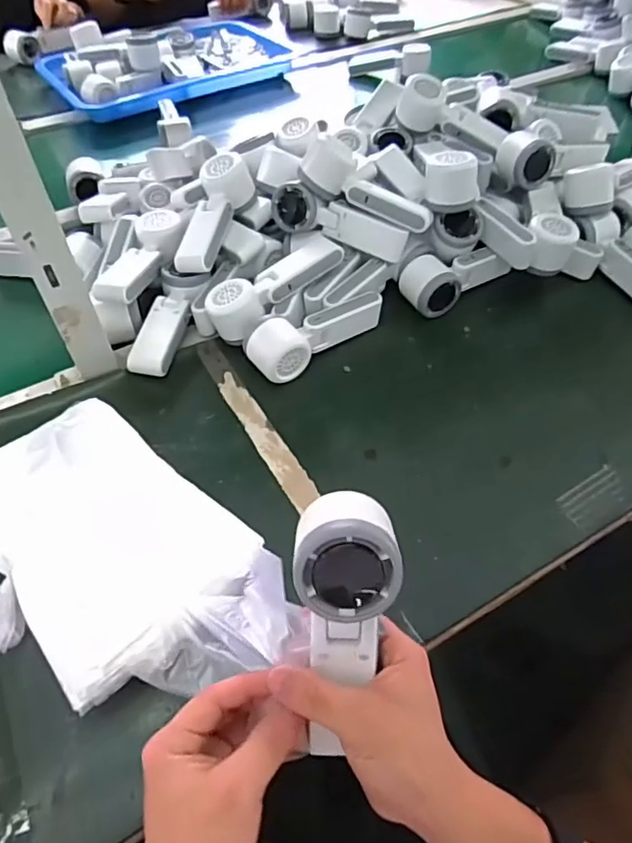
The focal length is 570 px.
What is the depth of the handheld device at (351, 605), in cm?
33.1
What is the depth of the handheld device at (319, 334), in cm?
63.6
